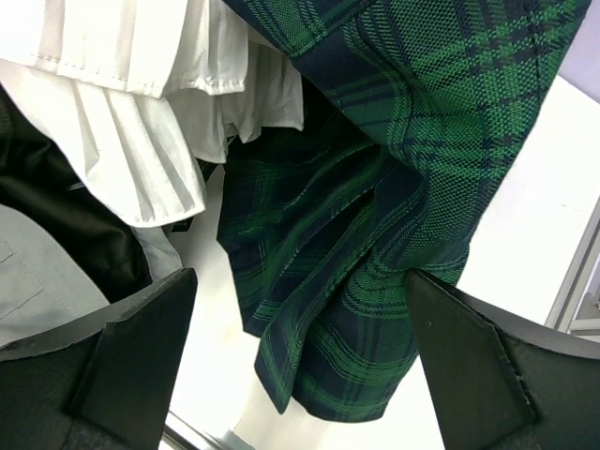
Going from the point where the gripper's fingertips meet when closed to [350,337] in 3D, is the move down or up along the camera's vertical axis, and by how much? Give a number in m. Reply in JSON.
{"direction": "down", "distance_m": 0.035}

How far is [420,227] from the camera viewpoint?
129 mm

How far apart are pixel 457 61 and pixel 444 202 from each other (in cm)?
4.2

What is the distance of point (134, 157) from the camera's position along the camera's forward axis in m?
0.208

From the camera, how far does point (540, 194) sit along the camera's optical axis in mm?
526

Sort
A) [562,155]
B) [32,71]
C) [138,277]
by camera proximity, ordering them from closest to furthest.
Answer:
[32,71] → [138,277] → [562,155]

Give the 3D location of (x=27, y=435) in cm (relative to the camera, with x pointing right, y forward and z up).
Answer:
(-4.8, 6.3, -3.6)

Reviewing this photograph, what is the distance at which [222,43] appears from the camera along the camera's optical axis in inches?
7.77

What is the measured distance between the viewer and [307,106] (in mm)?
364

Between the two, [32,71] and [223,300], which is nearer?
[32,71]

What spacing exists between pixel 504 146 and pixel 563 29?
2.9 centimetres

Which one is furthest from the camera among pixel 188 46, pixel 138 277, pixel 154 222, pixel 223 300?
pixel 223 300

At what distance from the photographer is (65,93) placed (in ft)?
0.554

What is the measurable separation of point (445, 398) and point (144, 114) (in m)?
0.190

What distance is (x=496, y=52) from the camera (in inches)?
3.61

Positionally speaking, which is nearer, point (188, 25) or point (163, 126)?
point (188, 25)

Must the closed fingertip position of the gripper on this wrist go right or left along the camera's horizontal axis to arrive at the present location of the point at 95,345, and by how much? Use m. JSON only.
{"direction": "left", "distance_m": 0.043}

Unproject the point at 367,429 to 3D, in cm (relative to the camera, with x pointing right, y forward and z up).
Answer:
(6.8, 38.7, -21.3)

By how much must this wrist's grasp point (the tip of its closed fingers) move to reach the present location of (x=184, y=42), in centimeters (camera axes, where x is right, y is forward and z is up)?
(-5.8, 3.2, 11.2)

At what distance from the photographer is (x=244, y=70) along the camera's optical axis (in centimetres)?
21.9

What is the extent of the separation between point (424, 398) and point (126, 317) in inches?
15.70

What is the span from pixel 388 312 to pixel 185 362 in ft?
0.925

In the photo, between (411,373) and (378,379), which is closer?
(378,379)

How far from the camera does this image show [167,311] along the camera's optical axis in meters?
0.120

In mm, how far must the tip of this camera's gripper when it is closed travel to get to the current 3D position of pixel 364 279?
29

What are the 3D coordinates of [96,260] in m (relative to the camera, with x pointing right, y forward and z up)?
(-0.176, 0.308, -0.026)
